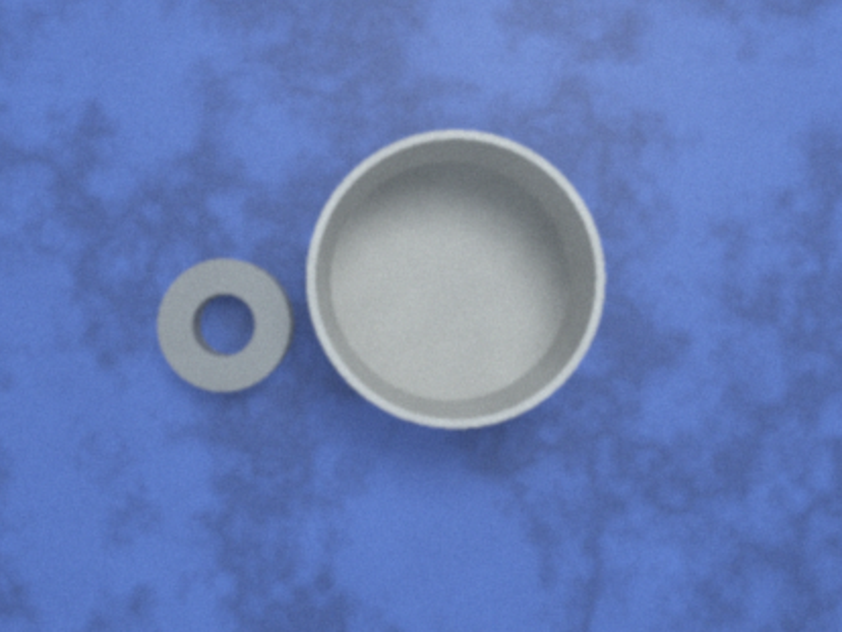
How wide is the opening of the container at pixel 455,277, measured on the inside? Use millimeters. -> Around 124 mm
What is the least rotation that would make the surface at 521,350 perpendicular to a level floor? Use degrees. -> Around 90°
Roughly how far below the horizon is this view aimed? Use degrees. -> Around 89°
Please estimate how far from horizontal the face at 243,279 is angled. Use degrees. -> Around 0°
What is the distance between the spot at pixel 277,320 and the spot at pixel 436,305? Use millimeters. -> Around 82 mm
